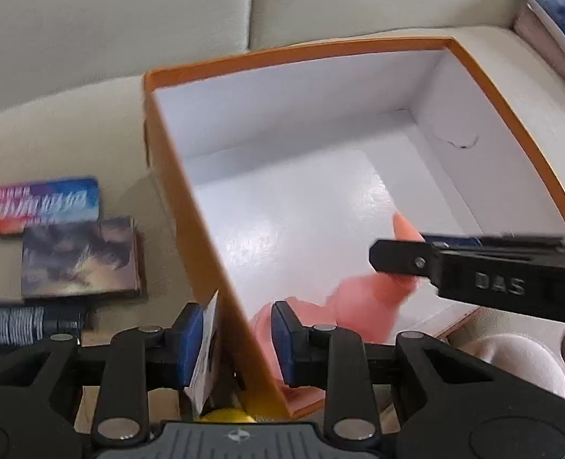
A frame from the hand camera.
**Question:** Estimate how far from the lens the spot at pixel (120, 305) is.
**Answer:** 259 mm

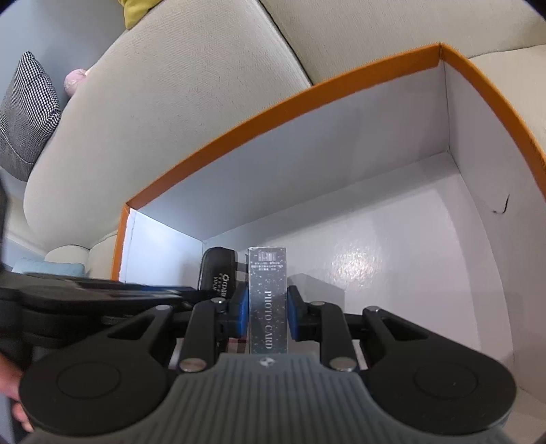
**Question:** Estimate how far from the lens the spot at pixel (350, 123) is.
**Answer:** 167 mm

